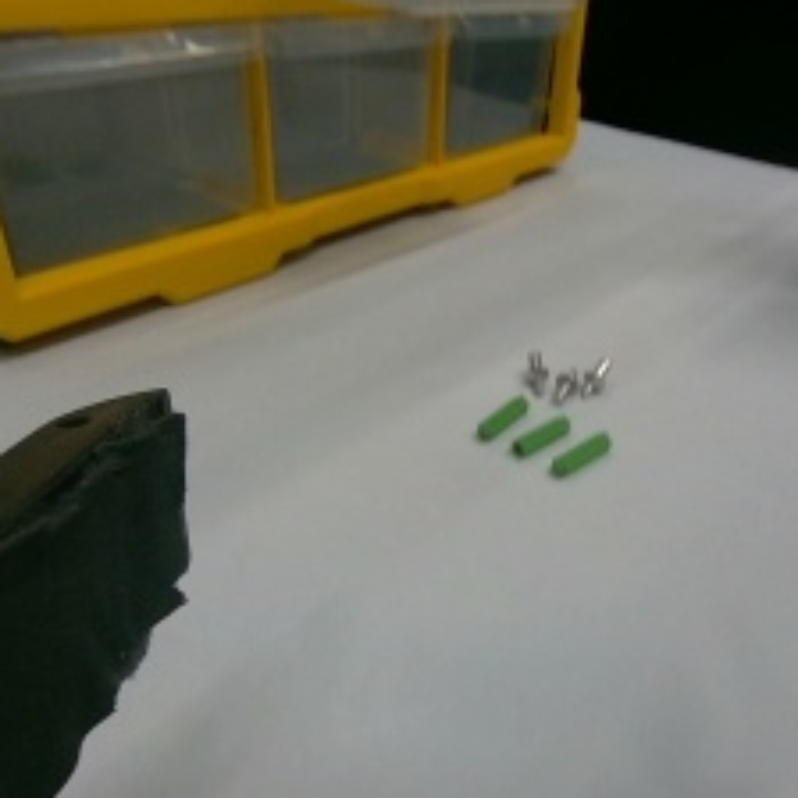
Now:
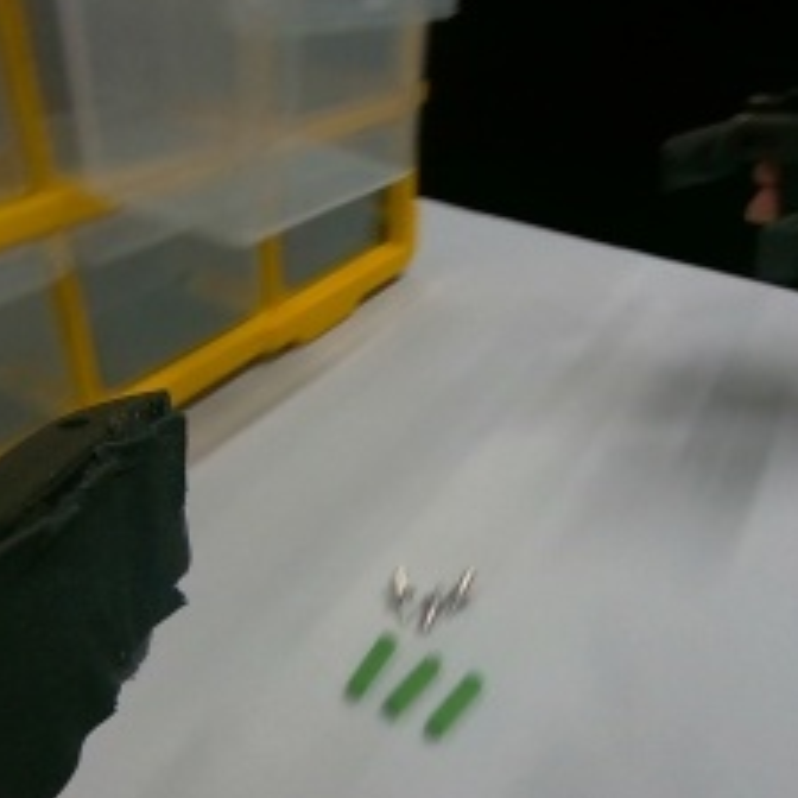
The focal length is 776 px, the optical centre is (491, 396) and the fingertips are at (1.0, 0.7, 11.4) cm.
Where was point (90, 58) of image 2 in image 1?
out of view
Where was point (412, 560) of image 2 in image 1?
[552, 353]
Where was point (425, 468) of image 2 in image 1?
[570, 295]
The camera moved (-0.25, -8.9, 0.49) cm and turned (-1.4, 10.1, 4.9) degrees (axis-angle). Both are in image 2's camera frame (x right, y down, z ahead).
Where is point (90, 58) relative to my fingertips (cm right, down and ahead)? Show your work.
In image 1: out of view, so can't triangulate
Depth ≈ 25.5 cm
Right of the camera ≈ -13.3 cm
Down from the camera ≈ -11.2 cm
Offset = (right, down, depth) - fingertips = (-13.3, -11.2, 25.5) - (1.0, 0.7, 11.4) = (-14.3, -11.9, 14.1) cm
Would closing now pinch that exact spot? no
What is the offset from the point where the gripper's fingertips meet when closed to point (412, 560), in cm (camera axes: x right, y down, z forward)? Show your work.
In image 1: (552, 353)
Lens distortion: small
Without the rotation = (552, 353) rotated by (1.4, -10.1, -4.9) degrees = (410, 335)
Parallax in y = 335 - 560 = -225 px
Pixels from centre = 335 - 396 = -61 px
Depth = (focal length * move down - pixels from centre * move ahead) / parallax = (776 * (-8.9) - (-61) * 0.49) / (-225) = (-6906.4 - (-29.89)) / (-225) = -6876.51 / (-225) = 30.6 cm
Right of the camera = (x - centre x) * depth / focal length = (412 - 491) * 30.6 / 776 = -3.1 cm
Down from the camera = (y - centre y) * depth / focal length = (560 - 396) * 30.6 / 776 = 6.5 cm
Offset = (right, down, depth) - fingertips = (-3.1, 6.5, 30.6) - (1.0, 0.7, 11.4) = (-4.1, 5.8, 19.2) cm
Would closing now pinch that exact spot? no
